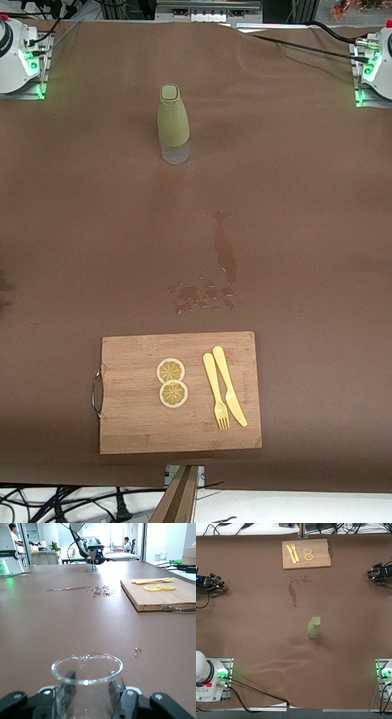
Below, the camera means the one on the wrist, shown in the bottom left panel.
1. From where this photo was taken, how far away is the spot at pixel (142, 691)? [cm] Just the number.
17
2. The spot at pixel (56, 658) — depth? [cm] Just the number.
23
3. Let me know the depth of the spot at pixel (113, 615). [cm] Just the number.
36
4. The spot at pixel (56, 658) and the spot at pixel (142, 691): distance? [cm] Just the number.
13
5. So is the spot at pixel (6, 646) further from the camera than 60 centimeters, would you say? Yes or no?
no
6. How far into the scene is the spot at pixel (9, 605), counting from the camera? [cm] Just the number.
47
